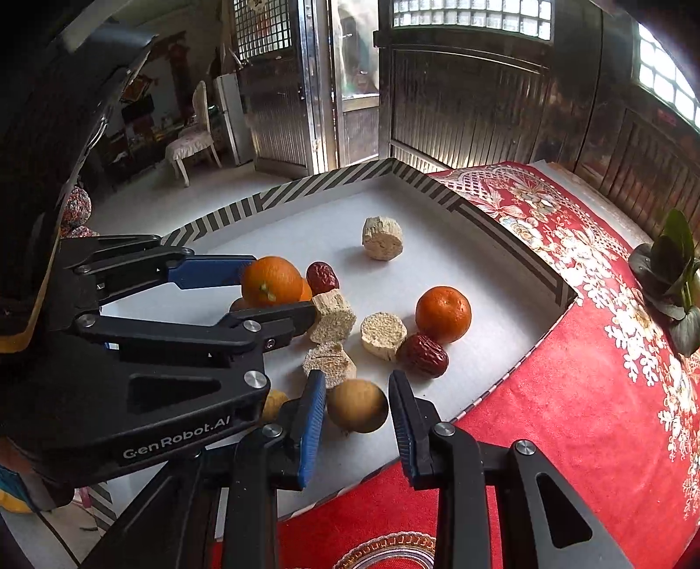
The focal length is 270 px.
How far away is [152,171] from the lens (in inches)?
104.63

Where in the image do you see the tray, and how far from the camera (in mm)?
(438, 245), 211 mm

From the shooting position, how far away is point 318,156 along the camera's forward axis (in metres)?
1.682

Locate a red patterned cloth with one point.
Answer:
(591, 394)

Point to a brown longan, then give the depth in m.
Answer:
(357, 412), 0.106 m

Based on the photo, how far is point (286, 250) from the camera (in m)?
0.215

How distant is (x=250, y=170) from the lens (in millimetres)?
2119

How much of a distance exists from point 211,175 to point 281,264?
277.5cm

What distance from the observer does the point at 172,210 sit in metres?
1.821

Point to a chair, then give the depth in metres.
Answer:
(193, 136), 1.937 metres

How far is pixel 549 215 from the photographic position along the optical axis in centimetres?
25.3

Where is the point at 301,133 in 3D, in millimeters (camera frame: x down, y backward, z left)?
(-1239, -1560, 356)

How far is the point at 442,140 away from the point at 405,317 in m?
0.847

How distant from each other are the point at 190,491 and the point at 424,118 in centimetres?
104.1

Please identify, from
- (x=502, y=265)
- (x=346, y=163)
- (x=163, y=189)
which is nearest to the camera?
(x=502, y=265)

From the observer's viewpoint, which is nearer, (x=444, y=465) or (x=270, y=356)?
(x=444, y=465)

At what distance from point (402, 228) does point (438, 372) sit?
138 mm

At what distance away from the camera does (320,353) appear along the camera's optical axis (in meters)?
0.138

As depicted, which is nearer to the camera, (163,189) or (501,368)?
(501,368)

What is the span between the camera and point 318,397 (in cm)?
10.0

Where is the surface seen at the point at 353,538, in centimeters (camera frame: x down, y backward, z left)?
(11.0, -9.7, 0.0)
